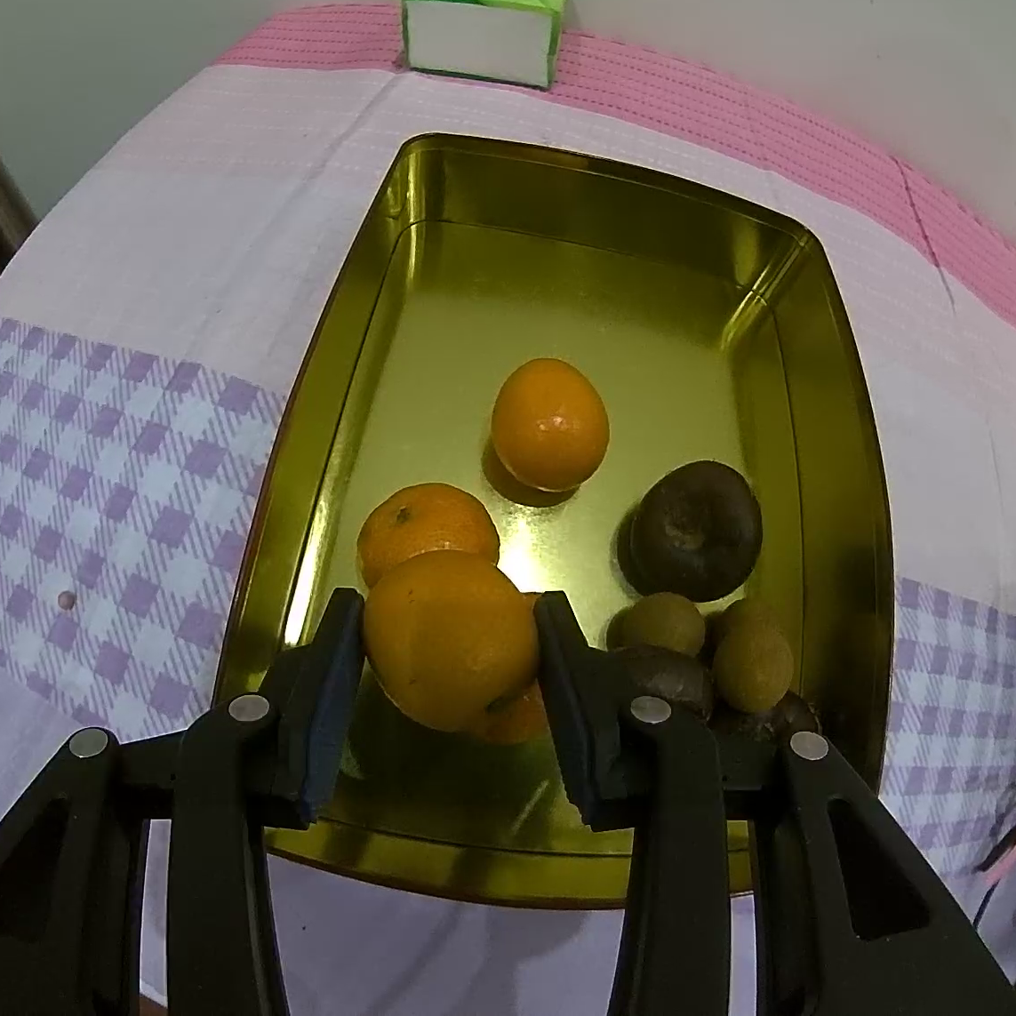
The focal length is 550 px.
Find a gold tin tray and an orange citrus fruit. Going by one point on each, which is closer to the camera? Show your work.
Gold tin tray: pixel (698, 308), depth ≈ 21.1 cm
Orange citrus fruit: pixel (549, 432), depth ≈ 15.2 cm
Comparison: 15.2 < 21.1
Closer: orange citrus fruit
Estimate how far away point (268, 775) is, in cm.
6.6
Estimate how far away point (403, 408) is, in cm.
18.6
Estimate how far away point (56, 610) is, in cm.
15.3
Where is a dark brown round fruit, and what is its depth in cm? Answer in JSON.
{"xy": [698, 532], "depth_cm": 14.7}
